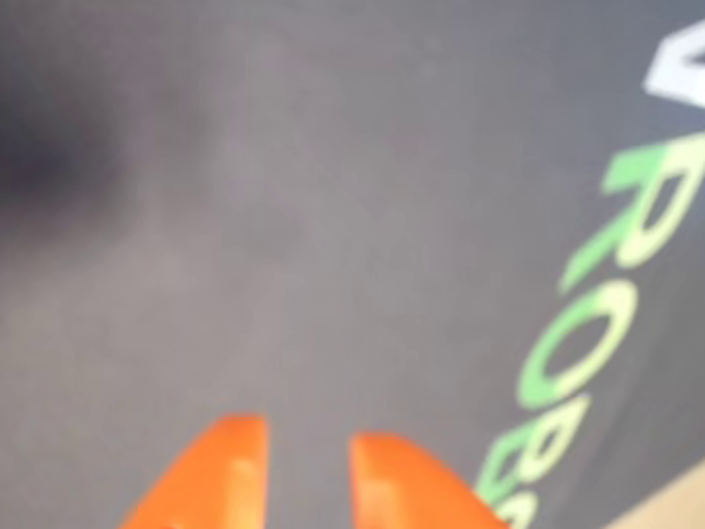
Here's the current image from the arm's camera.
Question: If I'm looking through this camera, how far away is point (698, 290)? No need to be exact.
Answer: 40 centimeters

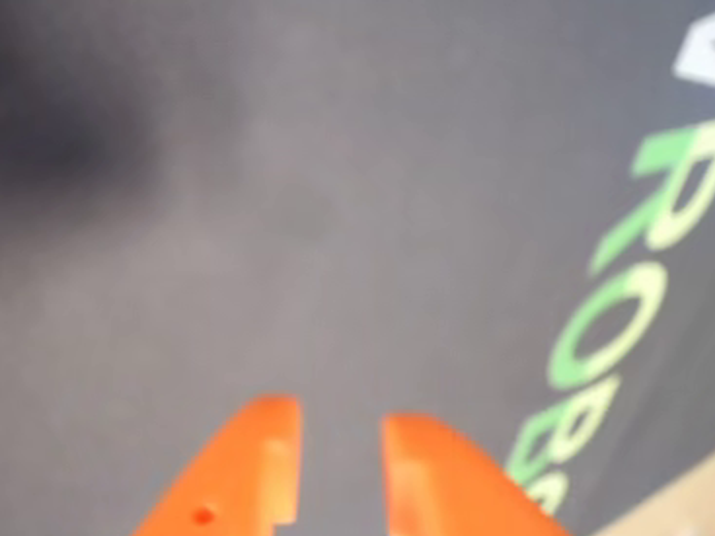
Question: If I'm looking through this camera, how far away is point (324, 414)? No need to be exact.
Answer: 22 centimeters

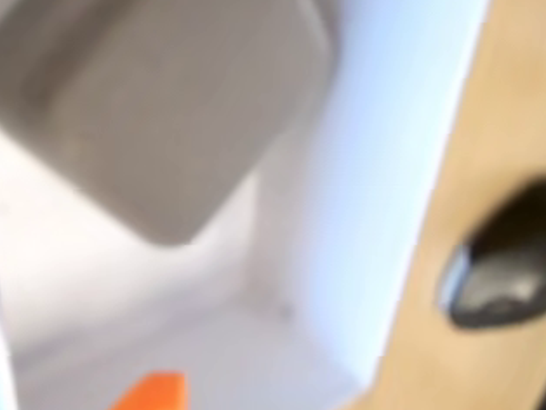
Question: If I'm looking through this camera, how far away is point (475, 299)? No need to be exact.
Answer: 42 centimeters

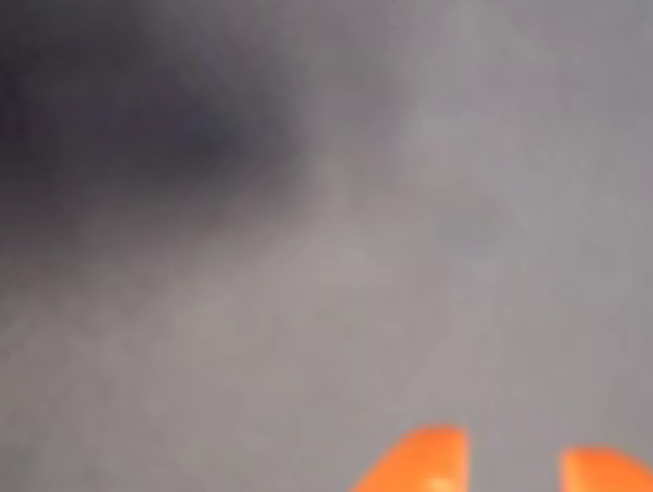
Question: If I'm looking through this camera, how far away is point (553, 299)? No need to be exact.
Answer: 18 centimeters

